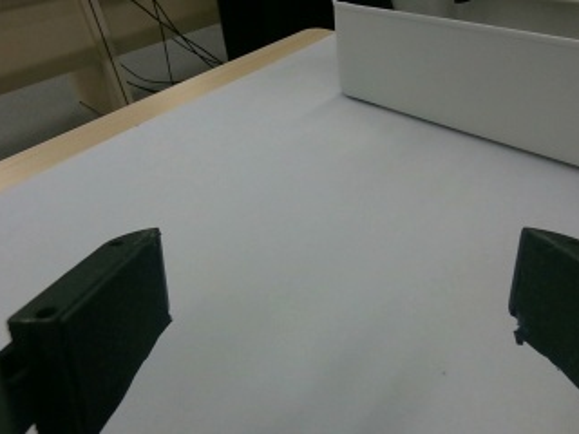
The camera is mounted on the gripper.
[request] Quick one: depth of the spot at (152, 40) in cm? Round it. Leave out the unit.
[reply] 158
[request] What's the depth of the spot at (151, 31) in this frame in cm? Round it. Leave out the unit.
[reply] 156
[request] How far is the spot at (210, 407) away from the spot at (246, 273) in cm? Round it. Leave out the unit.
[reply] 8
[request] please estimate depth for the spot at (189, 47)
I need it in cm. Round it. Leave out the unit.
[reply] 163
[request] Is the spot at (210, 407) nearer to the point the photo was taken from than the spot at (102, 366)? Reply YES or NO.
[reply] NO.
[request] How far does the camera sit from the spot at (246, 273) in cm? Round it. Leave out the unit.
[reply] 25
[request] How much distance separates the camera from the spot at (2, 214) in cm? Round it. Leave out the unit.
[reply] 31
